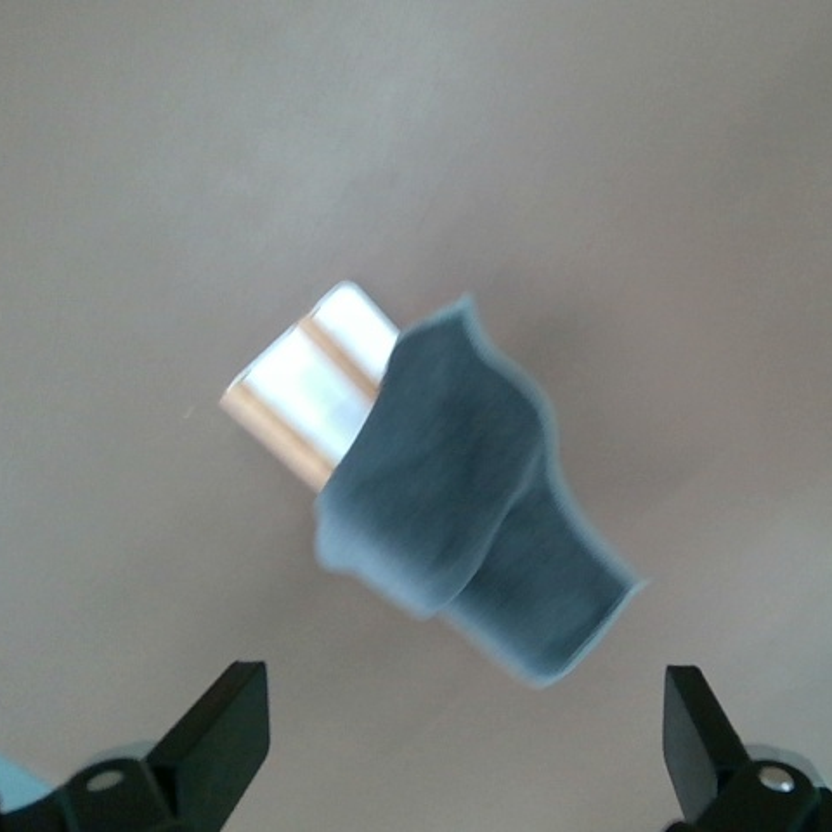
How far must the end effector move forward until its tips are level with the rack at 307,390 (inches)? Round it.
about 11 inches
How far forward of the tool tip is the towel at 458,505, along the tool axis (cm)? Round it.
about 19 centimeters
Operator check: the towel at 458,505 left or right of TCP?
left
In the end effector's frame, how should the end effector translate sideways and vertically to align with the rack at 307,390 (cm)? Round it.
left: 12 centimeters and up: 6 centimeters
